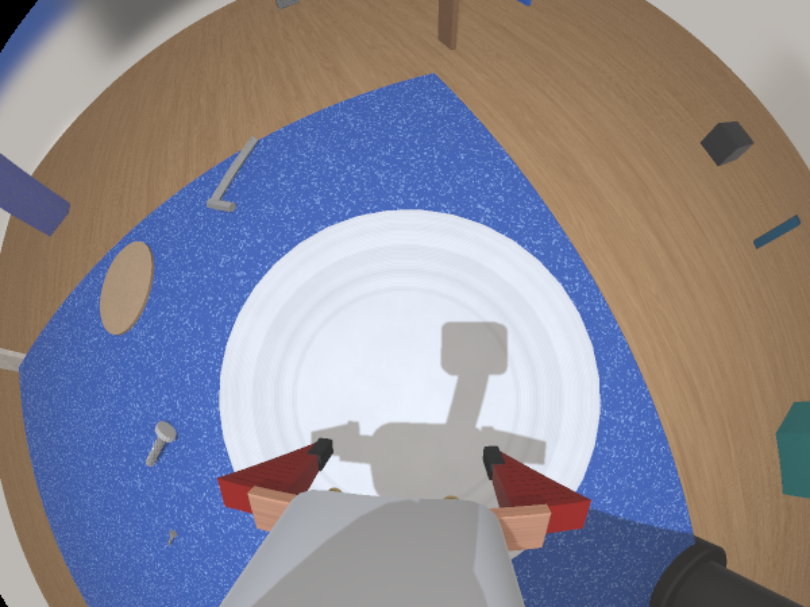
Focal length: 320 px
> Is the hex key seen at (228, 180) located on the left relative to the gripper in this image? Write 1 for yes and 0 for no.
1
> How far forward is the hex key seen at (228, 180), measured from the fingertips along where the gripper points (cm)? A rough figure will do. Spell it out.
ten centimetres
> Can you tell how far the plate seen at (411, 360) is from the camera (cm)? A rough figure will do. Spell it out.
twenty centimetres
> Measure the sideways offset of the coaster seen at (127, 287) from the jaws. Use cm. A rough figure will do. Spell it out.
left: twenty-nine centimetres
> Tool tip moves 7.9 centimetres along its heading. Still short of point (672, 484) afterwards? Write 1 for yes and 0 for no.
0
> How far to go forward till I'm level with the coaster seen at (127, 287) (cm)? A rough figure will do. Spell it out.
eight centimetres
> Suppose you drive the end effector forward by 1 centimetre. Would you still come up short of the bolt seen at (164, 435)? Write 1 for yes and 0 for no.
1
